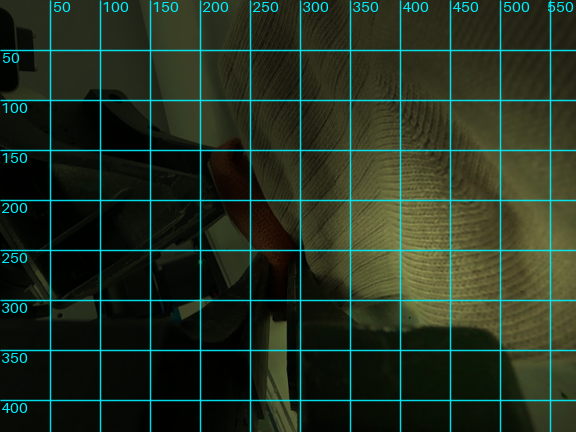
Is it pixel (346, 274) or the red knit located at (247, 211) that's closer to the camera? pixel (346, 274)
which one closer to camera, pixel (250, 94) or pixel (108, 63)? pixel (250, 94)
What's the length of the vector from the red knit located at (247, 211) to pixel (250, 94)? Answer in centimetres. 4.3 cm
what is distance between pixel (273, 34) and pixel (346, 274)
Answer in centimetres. 6.8 cm
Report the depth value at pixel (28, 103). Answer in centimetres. 17.7 cm
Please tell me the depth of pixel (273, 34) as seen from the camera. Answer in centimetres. 8.9 cm
